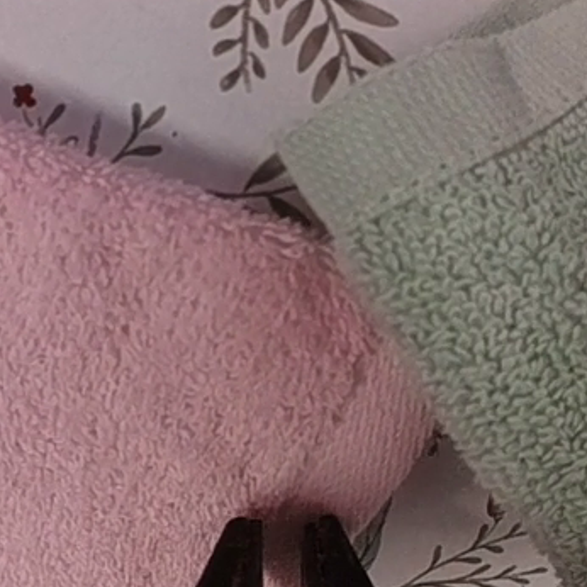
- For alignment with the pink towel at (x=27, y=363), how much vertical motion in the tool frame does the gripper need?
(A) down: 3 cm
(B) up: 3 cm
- B
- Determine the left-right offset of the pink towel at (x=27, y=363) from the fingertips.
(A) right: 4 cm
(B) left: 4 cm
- B
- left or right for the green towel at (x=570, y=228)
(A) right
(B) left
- A
